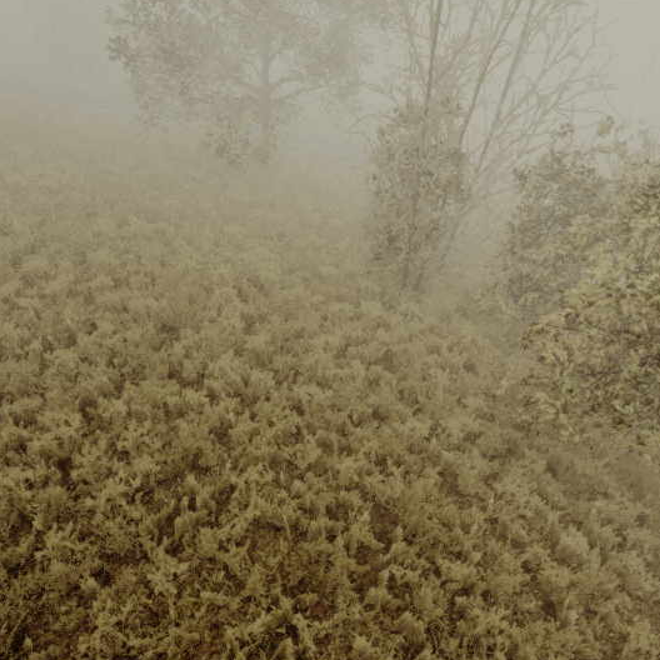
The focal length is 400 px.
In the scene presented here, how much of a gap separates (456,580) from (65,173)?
52.4ft

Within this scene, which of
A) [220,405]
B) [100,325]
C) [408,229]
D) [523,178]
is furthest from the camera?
[408,229]

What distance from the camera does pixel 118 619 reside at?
12.1 ft

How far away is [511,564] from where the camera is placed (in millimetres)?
4531

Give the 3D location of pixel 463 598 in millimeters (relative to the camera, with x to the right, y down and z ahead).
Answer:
(1531, 3077, 4521)

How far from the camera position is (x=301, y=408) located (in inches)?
262

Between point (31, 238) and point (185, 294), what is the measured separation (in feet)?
14.2

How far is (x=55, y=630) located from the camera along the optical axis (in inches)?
153

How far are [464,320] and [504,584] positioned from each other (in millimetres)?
5937

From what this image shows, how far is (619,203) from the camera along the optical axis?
6800mm

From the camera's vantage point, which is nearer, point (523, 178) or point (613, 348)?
point (613, 348)

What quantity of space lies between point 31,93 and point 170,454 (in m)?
29.1

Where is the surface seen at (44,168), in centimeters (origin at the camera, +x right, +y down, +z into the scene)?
(-929, -526, 1330)

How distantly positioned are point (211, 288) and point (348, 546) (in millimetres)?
6404

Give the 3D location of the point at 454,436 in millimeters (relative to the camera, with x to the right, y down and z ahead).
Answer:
(1968, 1690, 6248)

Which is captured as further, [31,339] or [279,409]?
[31,339]

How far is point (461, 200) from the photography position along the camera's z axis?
9.38 metres

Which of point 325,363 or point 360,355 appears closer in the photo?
point 325,363

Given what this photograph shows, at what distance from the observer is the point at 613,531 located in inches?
204

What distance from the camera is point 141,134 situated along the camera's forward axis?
65.2ft

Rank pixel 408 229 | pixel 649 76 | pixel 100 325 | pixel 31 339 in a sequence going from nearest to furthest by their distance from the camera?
pixel 31 339 < pixel 100 325 < pixel 408 229 < pixel 649 76

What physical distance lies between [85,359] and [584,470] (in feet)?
27.2
